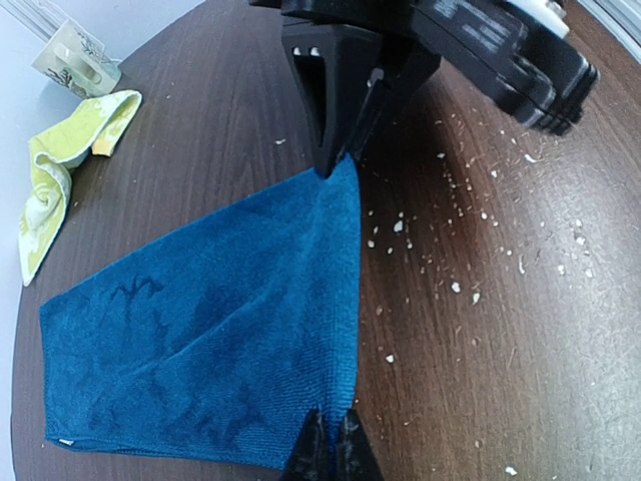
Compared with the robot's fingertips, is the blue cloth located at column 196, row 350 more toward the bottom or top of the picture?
top
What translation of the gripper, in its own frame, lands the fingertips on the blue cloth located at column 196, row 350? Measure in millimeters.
left by 73 millimeters / down by 31 millimeters / forward by 67 millimeters
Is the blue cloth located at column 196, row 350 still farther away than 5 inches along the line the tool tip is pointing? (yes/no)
no
